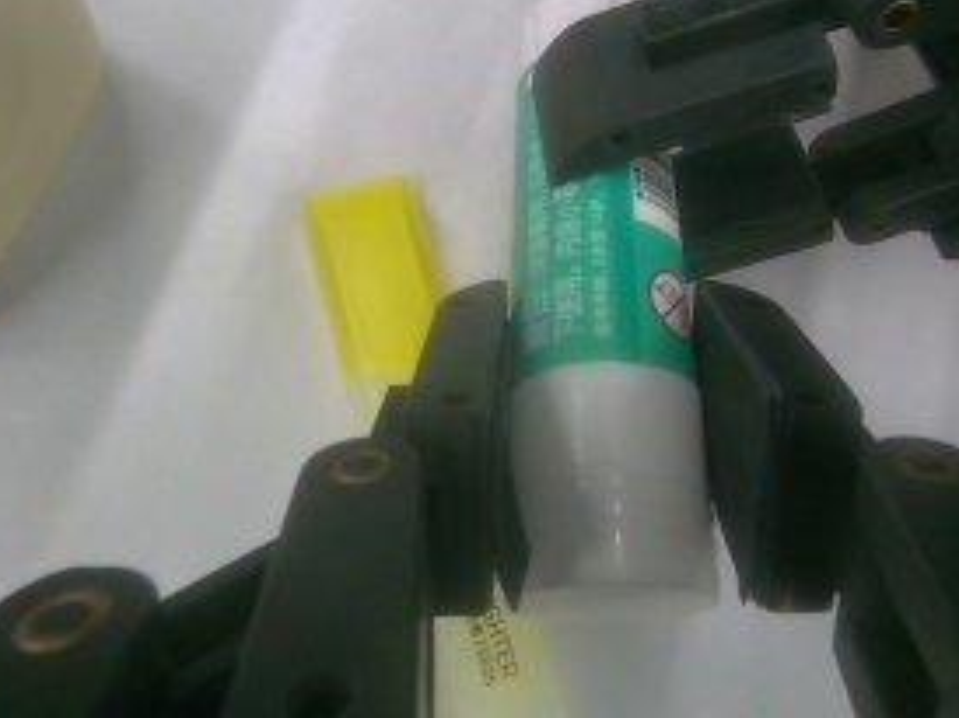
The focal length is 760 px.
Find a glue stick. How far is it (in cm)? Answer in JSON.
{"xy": [603, 404], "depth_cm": 8.5}
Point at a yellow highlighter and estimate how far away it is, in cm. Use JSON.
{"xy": [365, 225], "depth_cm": 15.2}
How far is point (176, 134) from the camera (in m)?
0.162
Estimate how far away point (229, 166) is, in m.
0.163
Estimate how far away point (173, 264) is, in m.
0.155
